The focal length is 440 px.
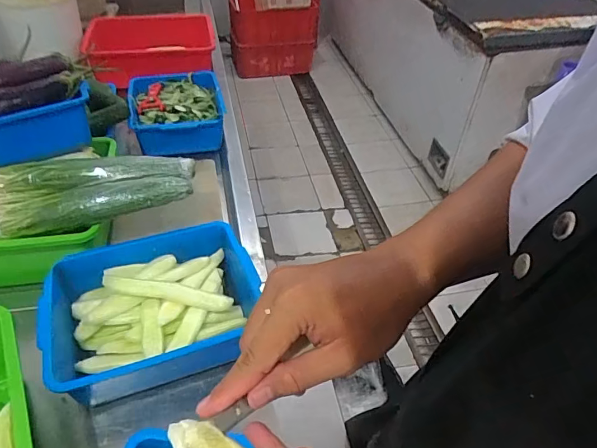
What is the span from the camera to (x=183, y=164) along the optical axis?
742mm

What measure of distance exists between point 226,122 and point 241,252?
1.607ft

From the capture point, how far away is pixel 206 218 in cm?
95.7

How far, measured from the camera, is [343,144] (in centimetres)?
278.0

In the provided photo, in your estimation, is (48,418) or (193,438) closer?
(193,438)

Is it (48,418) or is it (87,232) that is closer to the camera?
(48,418)

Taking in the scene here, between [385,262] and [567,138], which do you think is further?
[385,262]

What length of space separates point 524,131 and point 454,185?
1.88m

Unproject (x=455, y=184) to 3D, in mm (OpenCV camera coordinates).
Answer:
(778, -196, 2226)

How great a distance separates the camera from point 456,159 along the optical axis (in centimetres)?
218.2

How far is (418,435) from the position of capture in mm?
288

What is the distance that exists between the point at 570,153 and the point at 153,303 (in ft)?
1.89

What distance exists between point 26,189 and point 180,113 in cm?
49.2

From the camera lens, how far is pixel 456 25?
7.050 feet

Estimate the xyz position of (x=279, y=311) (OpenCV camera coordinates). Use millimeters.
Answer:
(-13, 56, 282)

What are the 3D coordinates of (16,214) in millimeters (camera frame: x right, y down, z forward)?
(-448, -16, 667)

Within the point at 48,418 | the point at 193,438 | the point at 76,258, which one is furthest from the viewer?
the point at 76,258

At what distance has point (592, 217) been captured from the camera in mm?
217

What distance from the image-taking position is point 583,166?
0.24 m

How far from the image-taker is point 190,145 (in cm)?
106.4

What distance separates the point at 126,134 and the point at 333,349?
0.92 meters

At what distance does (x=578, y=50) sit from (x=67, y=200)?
2.11m

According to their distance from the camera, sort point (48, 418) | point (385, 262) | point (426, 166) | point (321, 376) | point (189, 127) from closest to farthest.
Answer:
point (321, 376) < point (385, 262) < point (48, 418) < point (189, 127) < point (426, 166)
